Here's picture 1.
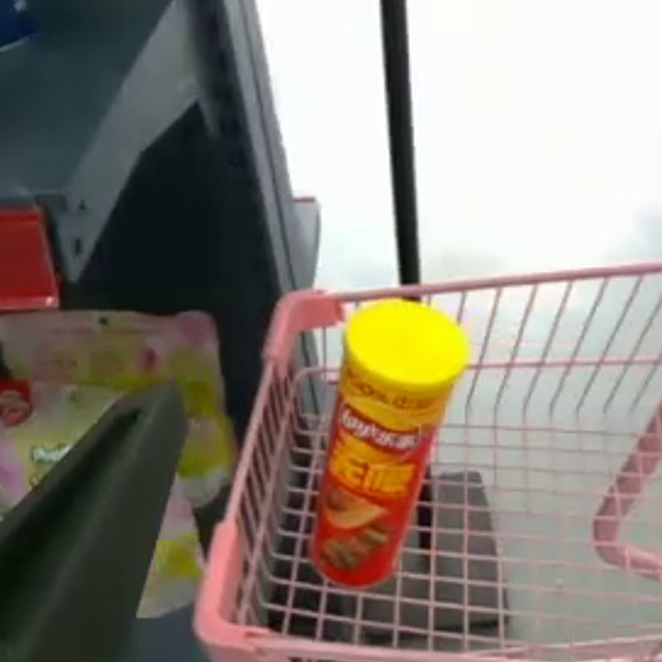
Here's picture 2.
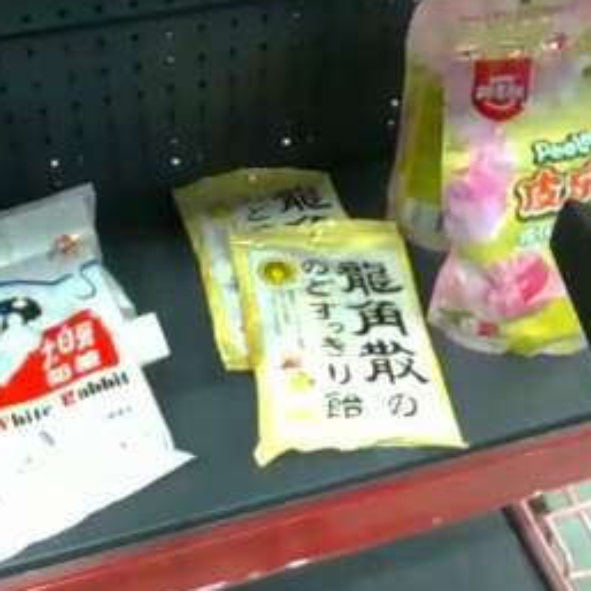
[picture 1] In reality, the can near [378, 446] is 6.1 centimetres wide.
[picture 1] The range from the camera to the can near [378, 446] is 45.9 centimetres.
